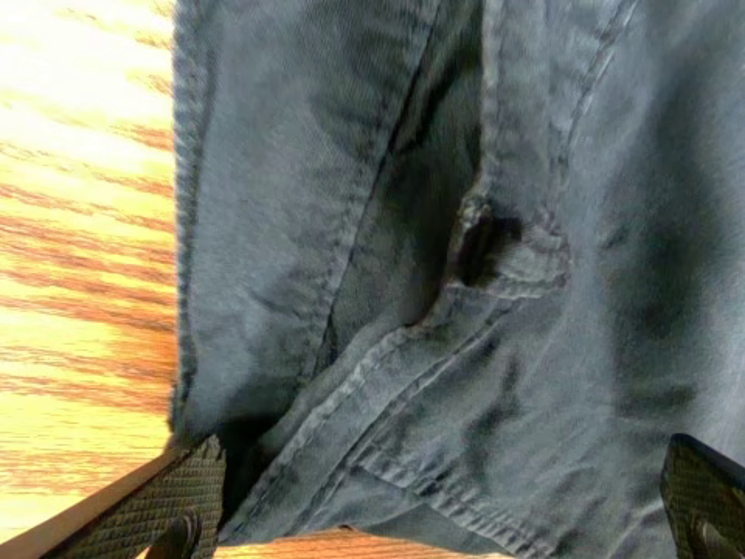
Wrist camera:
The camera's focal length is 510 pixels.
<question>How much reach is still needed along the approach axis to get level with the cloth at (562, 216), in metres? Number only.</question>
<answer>0.039</answer>
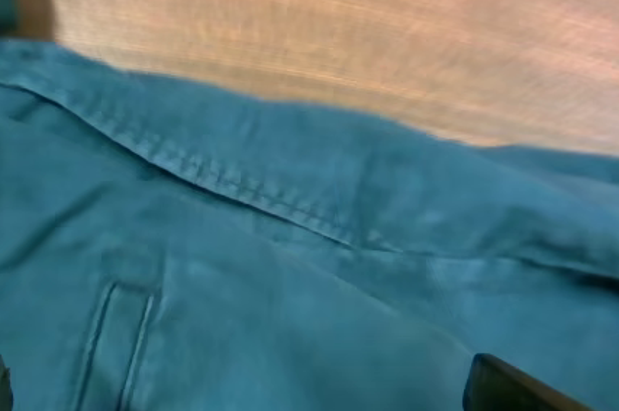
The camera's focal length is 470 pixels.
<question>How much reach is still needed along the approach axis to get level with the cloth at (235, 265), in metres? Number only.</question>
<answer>0.110</answer>
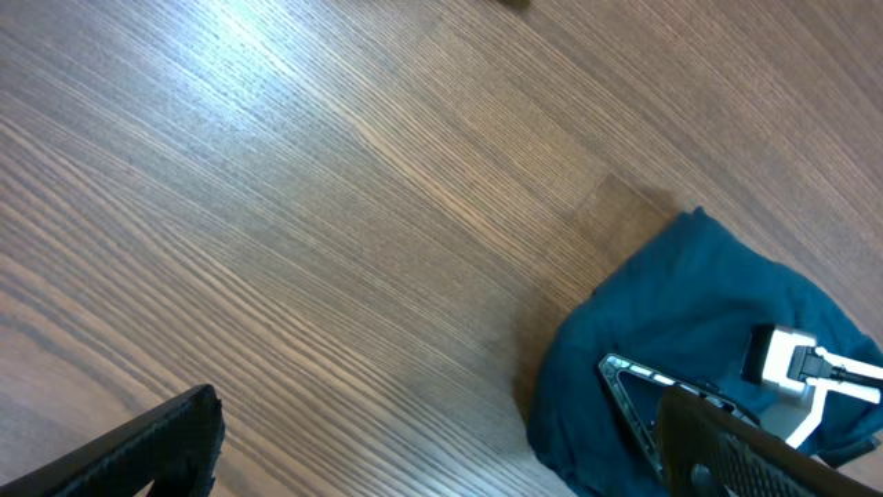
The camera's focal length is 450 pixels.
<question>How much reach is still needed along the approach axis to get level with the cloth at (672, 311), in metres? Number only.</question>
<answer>0.187</answer>
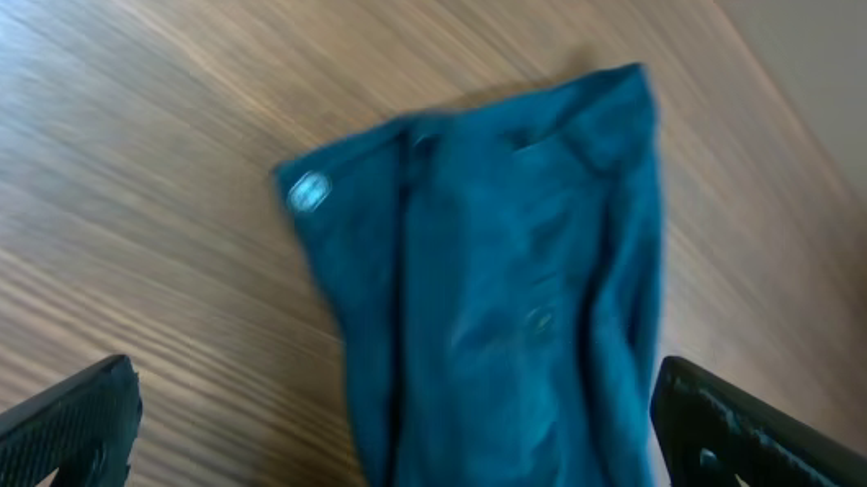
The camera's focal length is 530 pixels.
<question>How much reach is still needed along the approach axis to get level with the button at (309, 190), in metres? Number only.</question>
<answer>0.211</answer>
